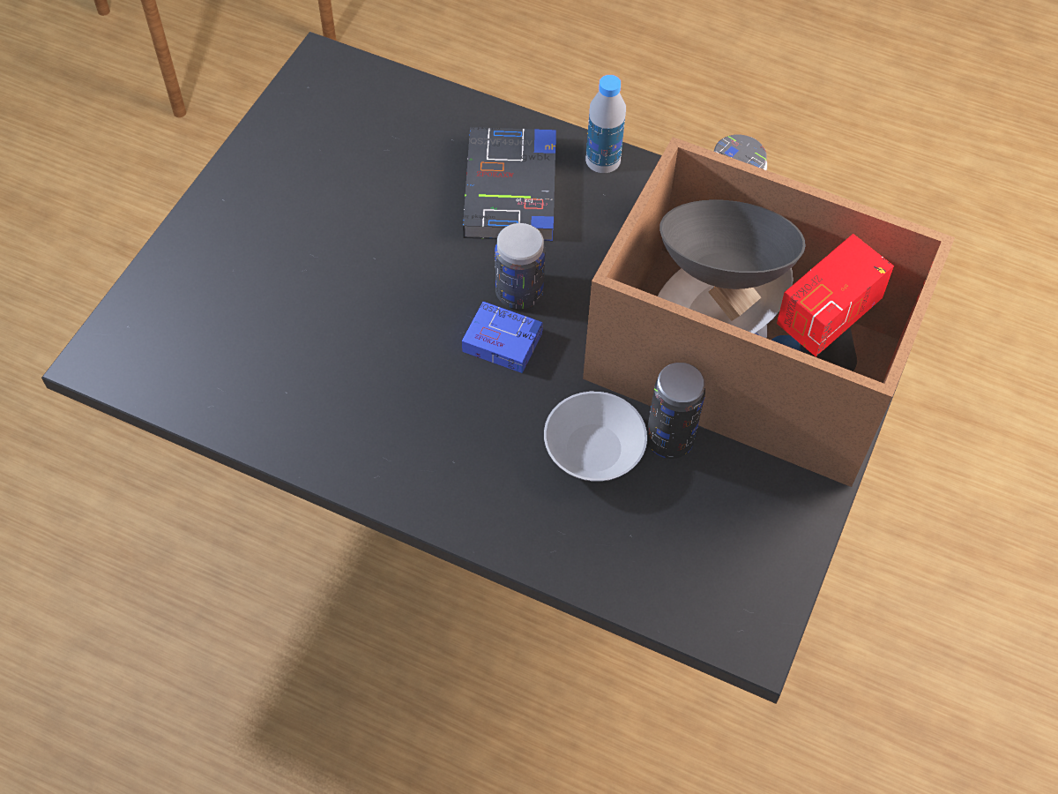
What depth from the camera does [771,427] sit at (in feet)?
5.756

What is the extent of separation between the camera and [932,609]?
2428 millimetres

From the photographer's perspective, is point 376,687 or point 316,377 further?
point 376,687

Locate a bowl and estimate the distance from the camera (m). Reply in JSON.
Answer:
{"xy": [731, 243], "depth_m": 1.793}

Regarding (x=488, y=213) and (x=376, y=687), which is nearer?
(x=488, y=213)

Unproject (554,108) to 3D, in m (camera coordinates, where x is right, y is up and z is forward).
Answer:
(0.055, 0.637, 3.045)

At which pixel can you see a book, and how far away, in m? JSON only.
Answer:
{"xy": [509, 181], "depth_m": 2.007}

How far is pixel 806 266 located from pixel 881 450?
2.729 ft

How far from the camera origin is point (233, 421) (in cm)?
181.9

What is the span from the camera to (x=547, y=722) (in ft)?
7.577

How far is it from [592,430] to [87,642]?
1075 mm

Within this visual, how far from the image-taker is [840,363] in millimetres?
1749

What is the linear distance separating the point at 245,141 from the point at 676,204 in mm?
668

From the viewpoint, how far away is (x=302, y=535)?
8.153 feet

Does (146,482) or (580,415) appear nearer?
(580,415)

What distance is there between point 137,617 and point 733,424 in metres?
1.175

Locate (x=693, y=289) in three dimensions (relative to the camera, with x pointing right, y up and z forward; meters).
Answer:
(0.220, 0.144, 1.850)

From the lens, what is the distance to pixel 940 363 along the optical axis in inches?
106.44

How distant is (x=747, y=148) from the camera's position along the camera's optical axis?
1.898 m
